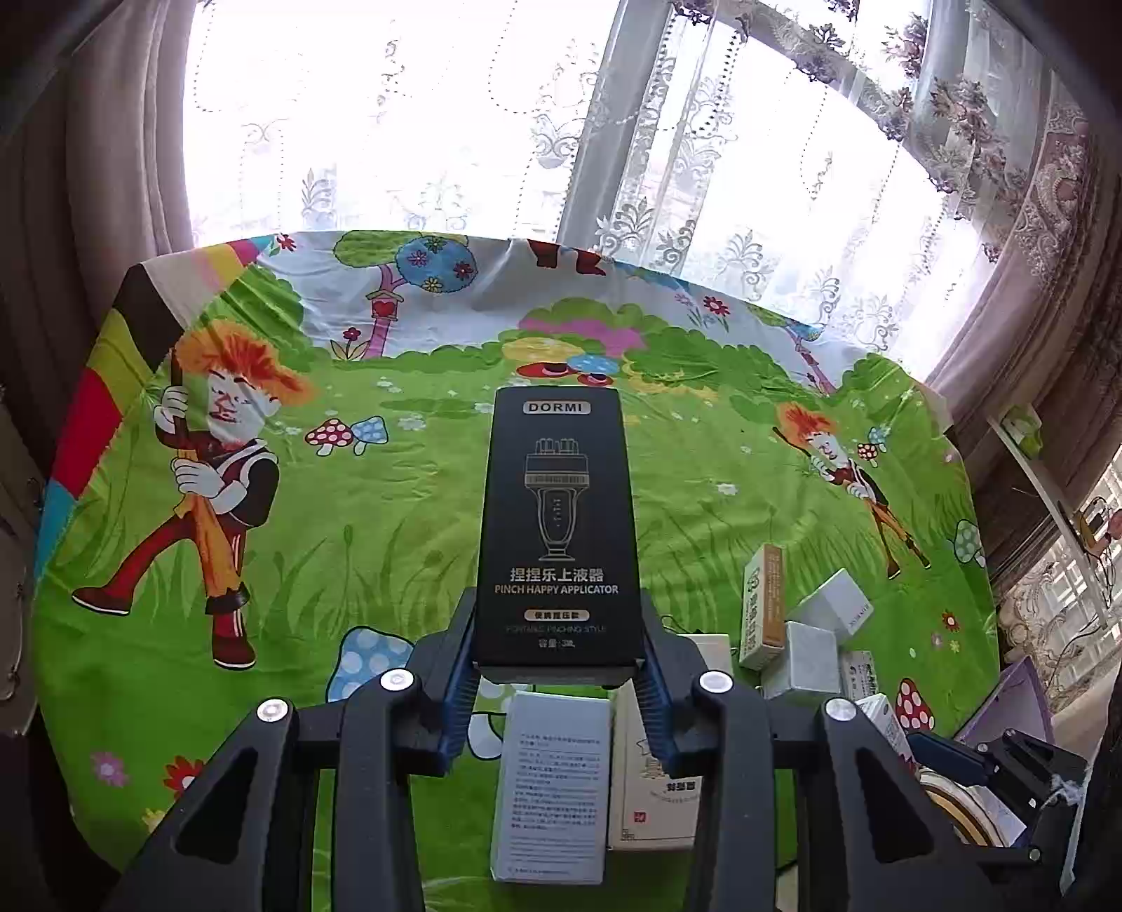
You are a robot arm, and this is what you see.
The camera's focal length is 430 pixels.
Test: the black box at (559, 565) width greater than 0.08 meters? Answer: No
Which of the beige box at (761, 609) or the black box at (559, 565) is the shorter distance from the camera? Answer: The black box
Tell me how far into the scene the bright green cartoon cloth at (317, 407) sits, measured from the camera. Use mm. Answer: 305 millimeters
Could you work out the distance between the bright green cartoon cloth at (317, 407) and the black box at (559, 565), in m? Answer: 0.290 meters
